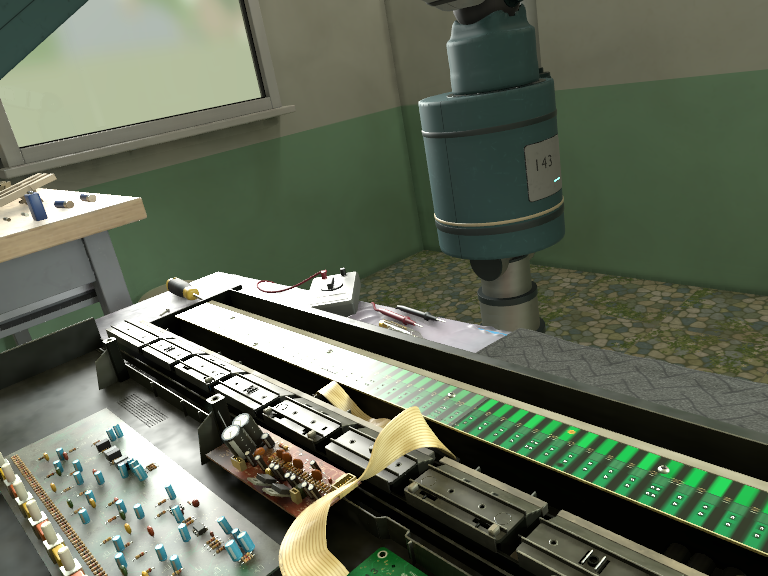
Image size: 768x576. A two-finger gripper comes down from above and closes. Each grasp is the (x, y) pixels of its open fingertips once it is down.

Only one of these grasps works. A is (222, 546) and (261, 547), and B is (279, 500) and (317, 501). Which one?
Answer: A

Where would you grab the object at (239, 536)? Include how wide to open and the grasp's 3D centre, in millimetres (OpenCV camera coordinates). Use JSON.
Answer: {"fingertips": [[217, 548], [265, 547]], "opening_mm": 32, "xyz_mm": [-86, 157, 375]}

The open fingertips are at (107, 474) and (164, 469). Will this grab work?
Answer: No

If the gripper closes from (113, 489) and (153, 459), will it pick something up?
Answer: Yes

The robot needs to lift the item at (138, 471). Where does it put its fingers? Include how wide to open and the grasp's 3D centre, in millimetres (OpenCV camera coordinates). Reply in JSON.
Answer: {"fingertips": [[119, 487], [150, 458]], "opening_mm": 33, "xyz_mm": [-189, 141, 472]}

